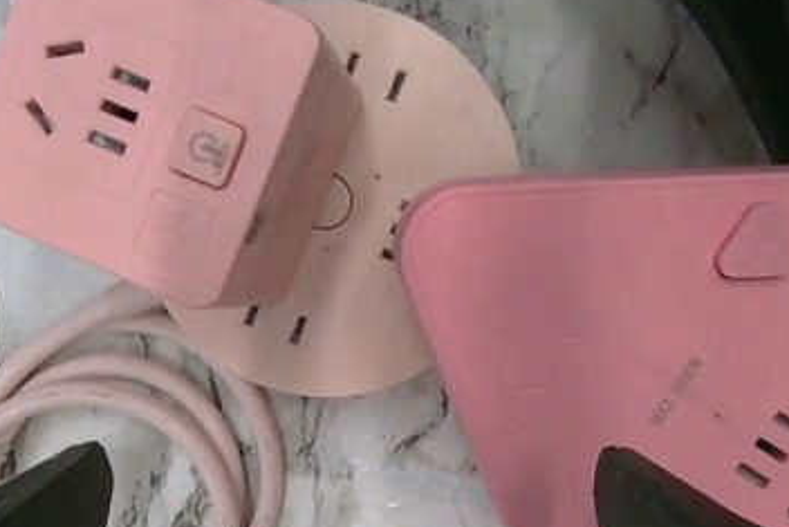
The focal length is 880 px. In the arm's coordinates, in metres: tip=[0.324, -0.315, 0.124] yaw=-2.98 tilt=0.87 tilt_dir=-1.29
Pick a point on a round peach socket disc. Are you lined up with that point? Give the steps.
Round peach socket disc: at (346, 335)
Where the gripper would land, going straight down: (417, 416)
Gap right in the picture ≈ -0.015 m
Gap up in the picture ≈ 0.024 m
Picture right, in the arm's axes = (cos(yaw), sin(yaw)) = (cos(-2.98), sin(-2.98)) = (-0.987, -0.161)
Picture up, in the arm's axes = (-sin(yaw), cos(yaw)) = (0.161, -0.987)
Move = gap right × picture right + gap up × picture up = -0.015 × (-0.987, -0.161) + 0.024 × (0.161, -0.987) = (0.019, -0.021) m
Target = tip + move = (0.324, -0.315) + (0.019, -0.021) = (0.343, -0.336) m
Length of the move = √(0.019² + (-0.021)²) = 0.028 m
Lined up (within 0.02 m)? 0.028 ≥ 0.02, so no
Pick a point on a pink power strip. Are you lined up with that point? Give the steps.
Pink power strip: at (700, 321)
Where the gripper would land, going straight down: (417, 416)
Gap right in the picture ≈ 0.064 m
Gap up in the picture ≈ 0.025 m
Picture right, in the arm's axes = (cos(yaw), sin(yaw)) = (cos(-2.98), sin(-2.98)) = (-0.987, -0.161)
Picture up, in the arm's axes = (-sin(yaw), cos(yaw)) = (0.161, -0.987)
Move = gap right × picture right + gap up × picture up = 0.064 × (-0.987, -0.161) + 0.025 × (0.161, -0.987) = (-0.059, -0.035) m
Target = tip + move = (0.324, -0.315) + (-0.059, -0.035) = (0.265, -0.350) m
Length of the move = √((-0.059)² + (-0.035)²) = 0.069 m
Lined up (within 0.02 m)? 0.069 ≥ 0.02, so no
